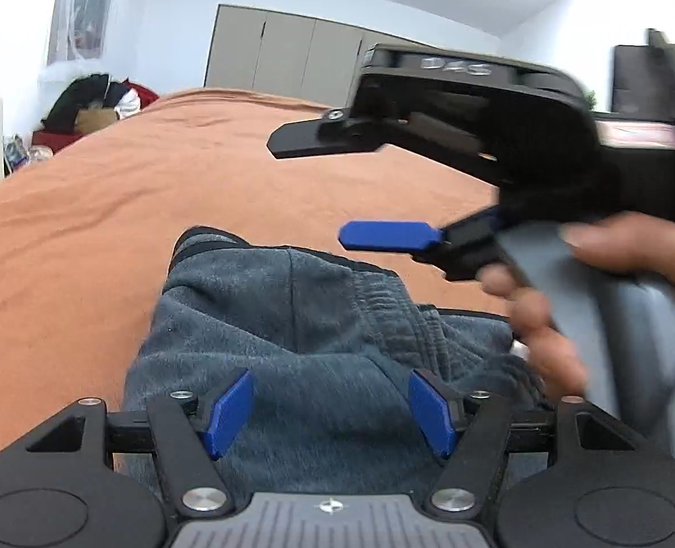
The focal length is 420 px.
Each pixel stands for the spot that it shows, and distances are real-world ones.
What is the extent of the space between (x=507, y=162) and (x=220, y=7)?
396.5 centimetres

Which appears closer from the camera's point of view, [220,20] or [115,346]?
[115,346]

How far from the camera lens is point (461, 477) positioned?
0.070 metres

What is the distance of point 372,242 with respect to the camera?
8.77 inches

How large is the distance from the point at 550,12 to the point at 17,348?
3.867 m

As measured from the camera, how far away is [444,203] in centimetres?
74.6

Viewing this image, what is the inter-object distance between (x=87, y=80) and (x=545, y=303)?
113.13 inches

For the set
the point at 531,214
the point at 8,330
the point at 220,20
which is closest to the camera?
the point at 531,214

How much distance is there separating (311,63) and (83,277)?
12.082ft

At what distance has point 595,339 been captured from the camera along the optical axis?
0.113m

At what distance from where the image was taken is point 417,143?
0.498ft

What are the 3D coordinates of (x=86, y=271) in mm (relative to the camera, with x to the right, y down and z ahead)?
(-213, -2, 319)

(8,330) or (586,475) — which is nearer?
(586,475)

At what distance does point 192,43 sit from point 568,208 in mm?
3983

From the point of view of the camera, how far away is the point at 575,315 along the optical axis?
0.392 ft

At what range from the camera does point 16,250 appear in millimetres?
312

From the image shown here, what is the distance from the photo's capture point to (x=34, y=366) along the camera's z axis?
217 millimetres

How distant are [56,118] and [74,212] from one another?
224.5 centimetres

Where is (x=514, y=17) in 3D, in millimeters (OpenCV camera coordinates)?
(1596, -2294, 3088)

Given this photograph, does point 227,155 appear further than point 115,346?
Yes

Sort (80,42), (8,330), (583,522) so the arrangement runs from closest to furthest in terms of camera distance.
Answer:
(583,522)
(8,330)
(80,42)

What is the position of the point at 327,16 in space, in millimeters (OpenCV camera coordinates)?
(-84, -2297, 3313)

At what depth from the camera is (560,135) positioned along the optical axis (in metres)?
0.114
